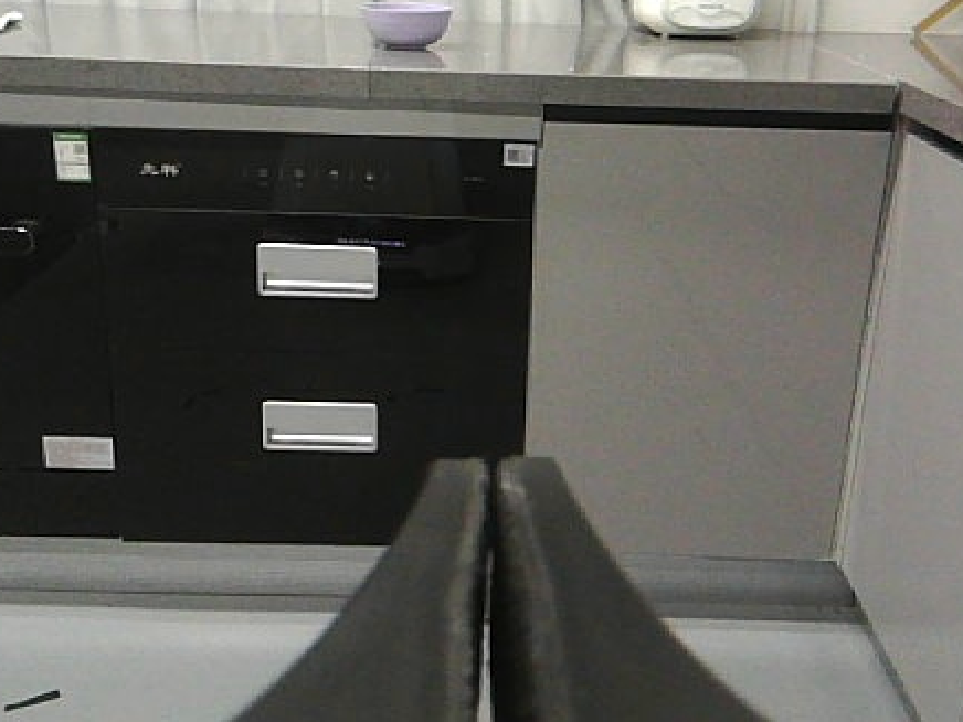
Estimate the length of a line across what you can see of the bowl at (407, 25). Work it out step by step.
True size: about 11.3 cm
Endpoints: (367, 25), (447, 25)
Size in the image = 447 - 367 = 80 px
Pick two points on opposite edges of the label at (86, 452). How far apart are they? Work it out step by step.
True size: about 10.1 cm
Endpoints: (43, 452), (113, 452)
Size in the image = 113 - 43 = 70 px
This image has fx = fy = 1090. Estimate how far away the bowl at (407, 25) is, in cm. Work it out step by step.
Depth = focal length * true size / size in the image = 1090 * 11.3 / 80 = 154.0 cm
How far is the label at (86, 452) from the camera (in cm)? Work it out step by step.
Depth = focal length * true size / size in the image = 1090 * 10.1 / 70 = 157.3 cm
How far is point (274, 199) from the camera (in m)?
1.474
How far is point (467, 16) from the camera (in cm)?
201.5
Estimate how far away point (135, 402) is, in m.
1.571
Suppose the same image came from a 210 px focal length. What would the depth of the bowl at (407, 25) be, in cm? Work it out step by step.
Depth = focal length * true size / size in the image = 210 * 11.3 / 80 = 29.7 cm
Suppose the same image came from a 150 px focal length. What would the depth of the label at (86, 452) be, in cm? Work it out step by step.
Depth = focal length * true size / size in the image = 150 * 10.1 / 70 = 21.6 cm
